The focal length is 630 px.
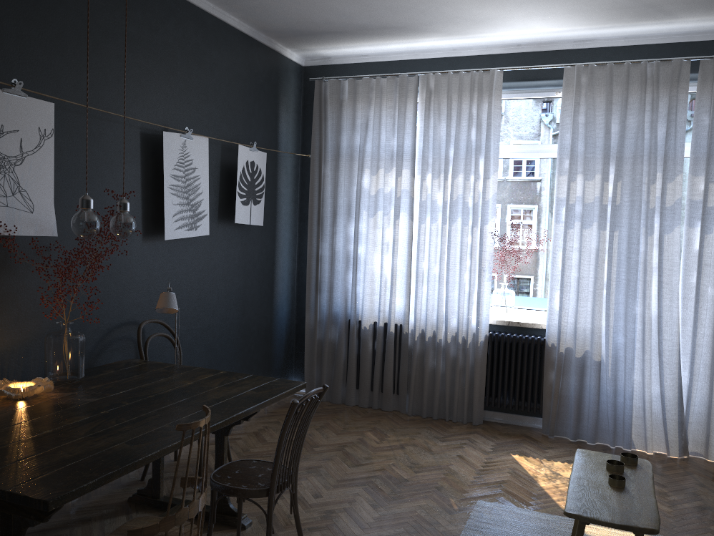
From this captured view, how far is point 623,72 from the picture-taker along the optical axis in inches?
179

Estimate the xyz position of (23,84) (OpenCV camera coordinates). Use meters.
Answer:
(-1.59, -0.87, 3.04)

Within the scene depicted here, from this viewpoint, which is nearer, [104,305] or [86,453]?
[86,453]

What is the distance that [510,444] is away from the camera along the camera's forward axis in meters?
4.59

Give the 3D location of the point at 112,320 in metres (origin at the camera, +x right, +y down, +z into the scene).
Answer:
(-1.41, 0.30, 3.67)

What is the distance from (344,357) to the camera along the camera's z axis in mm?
5468

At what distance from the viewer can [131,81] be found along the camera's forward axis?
12.2 feet

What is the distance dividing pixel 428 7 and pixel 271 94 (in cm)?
155

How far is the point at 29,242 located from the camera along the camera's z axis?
3.12 meters

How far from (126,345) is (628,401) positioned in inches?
136

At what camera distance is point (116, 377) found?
3.17m

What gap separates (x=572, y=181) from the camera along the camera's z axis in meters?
4.66

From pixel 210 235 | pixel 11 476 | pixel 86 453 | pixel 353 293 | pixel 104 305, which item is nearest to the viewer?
pixel 11 476

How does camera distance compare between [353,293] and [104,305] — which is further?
[353,293]

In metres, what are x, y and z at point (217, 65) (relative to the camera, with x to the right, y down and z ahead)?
(-0.98, -1.42, 4.48)

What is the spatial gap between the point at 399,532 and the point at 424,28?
135 inches

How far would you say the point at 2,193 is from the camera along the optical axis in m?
2.86

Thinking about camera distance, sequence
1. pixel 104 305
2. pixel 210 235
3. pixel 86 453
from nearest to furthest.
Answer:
1. pixel 86 453
2. pixel 104 305
3. pixel 210 235

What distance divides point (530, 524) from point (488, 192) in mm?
2508

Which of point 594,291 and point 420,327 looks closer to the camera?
point 594,291

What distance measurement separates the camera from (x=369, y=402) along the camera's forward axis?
17.7 feet

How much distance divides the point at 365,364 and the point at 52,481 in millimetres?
3621

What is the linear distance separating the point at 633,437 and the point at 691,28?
2.92 meters
